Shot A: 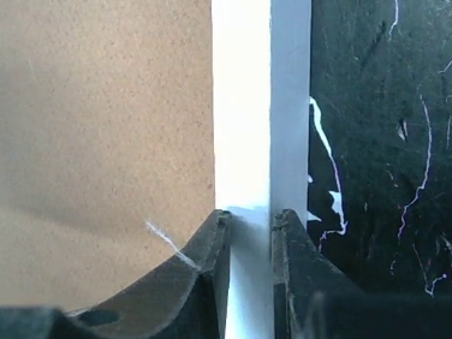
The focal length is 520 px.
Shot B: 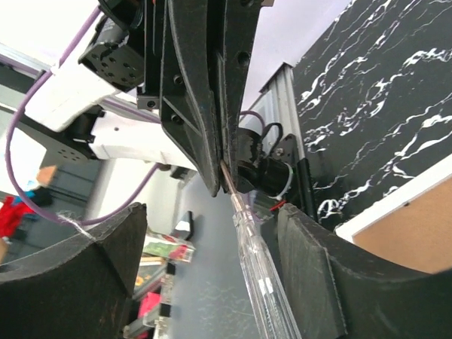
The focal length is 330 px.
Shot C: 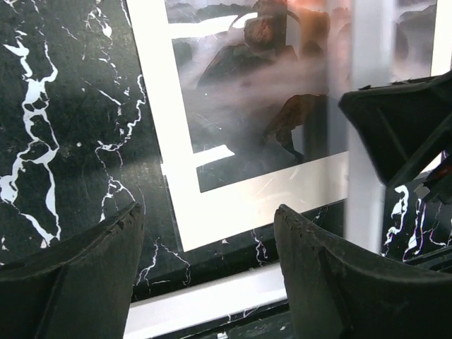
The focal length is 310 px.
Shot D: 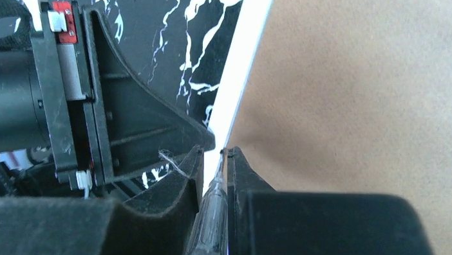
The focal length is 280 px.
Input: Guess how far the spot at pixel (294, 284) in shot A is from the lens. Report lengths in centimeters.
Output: 8.9
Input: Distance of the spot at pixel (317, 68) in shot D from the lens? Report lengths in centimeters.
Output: 17.3
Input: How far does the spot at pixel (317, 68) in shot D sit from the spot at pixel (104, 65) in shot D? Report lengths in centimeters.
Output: 12.6
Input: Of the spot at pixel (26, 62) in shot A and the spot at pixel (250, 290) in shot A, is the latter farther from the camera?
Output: No
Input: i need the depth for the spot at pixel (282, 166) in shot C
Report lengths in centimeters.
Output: 28.1
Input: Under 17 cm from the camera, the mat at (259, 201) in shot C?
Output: No
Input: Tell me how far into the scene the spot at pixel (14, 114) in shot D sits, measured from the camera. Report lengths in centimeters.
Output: 13.9
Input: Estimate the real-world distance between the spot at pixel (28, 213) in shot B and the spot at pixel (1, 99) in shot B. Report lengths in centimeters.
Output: 113.6
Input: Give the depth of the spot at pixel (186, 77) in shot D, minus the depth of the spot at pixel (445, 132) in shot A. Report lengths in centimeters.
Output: 11.0
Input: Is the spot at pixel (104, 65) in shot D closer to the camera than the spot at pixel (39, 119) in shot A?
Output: Yes
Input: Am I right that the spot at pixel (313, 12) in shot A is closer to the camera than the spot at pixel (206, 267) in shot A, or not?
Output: No
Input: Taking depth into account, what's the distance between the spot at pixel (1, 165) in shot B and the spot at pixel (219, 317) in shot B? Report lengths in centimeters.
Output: 258.8
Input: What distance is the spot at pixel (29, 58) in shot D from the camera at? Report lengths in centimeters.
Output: 14.3
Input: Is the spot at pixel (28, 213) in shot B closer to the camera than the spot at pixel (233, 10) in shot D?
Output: No
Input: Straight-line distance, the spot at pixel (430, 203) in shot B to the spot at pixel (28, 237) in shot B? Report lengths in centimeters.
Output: 231.7
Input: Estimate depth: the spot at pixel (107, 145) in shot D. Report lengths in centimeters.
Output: 15.7
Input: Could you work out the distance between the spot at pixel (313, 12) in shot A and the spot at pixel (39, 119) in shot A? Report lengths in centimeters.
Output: 11.1
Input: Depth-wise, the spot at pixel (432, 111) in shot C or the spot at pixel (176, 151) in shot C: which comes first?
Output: spot at pixel (432, 111) in shot C
